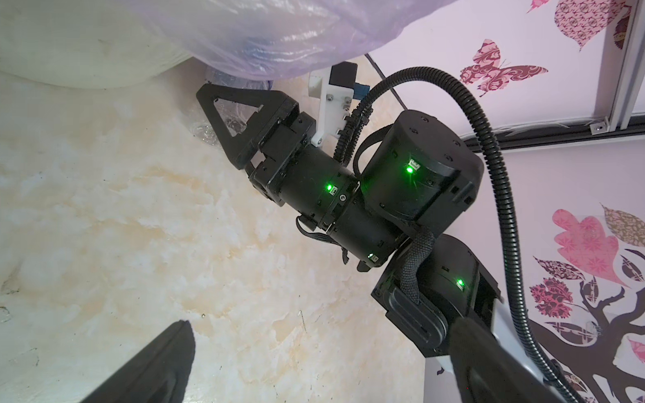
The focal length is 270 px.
Q: Depth check: which is nearer the camera, the surface at (224, 401) or the surface at (376, 394)?
A: the surface at (224, 401)
Q: Estimate the true distance between the surface at (463, 72) and the surface at (557, 148). Answer in centimetres.
A: roughly 35.9 cm
Q: how far apart the surface at (341, 165) and the surface at (224, 401)
Answer in centimetres.
A: roughly 26.4 cm
Q: State how much farther from the camera the surface at (463, 72) is than the surface at (341, 165). Answer in centimetres.
A: roughly 39.8 cm
Q: What's the depth to the surface at (557, 148), in centimetres?
A: roughly 74.7 cm
